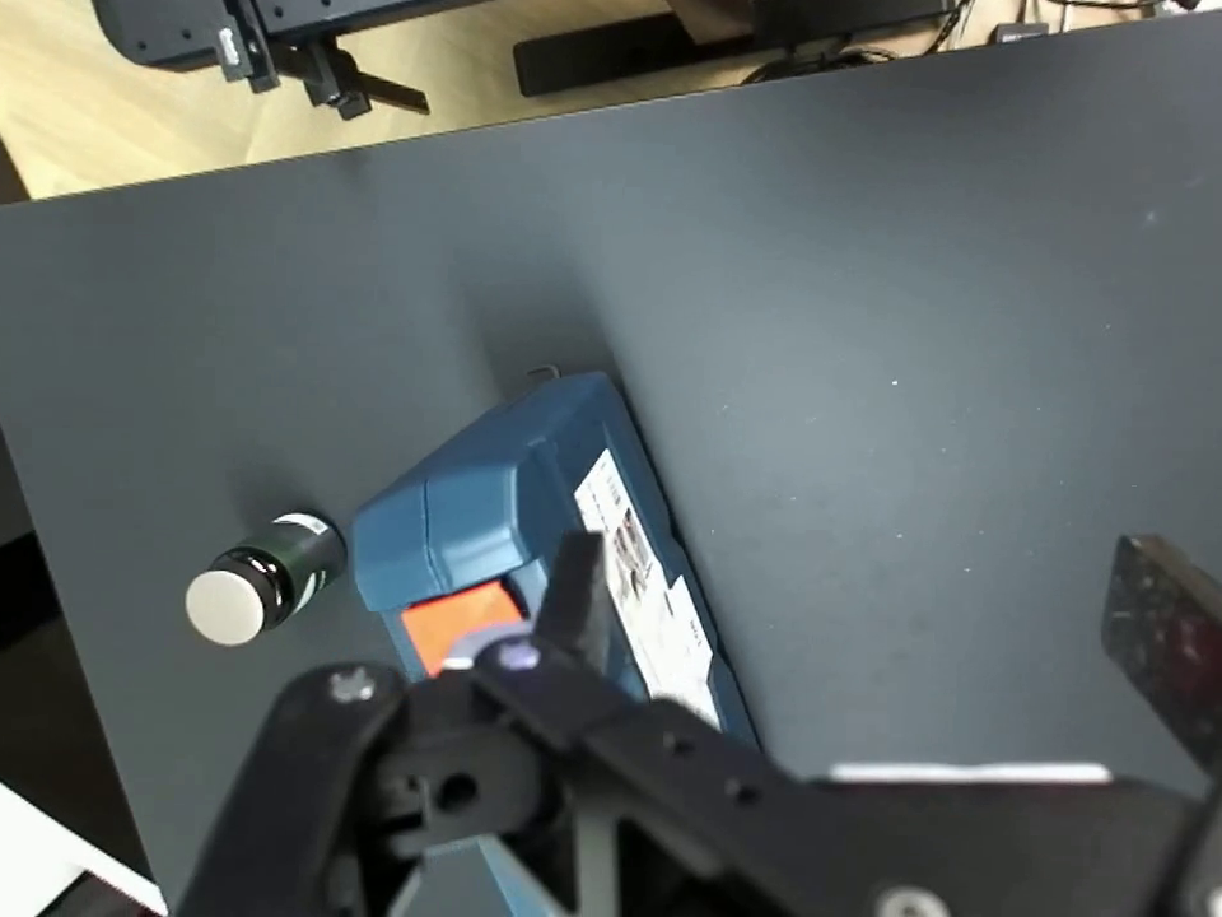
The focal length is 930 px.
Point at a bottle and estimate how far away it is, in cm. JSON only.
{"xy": [261, 581], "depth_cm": 64.5}
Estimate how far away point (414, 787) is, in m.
0.11
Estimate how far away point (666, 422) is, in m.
0.69
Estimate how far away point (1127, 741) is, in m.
0.72
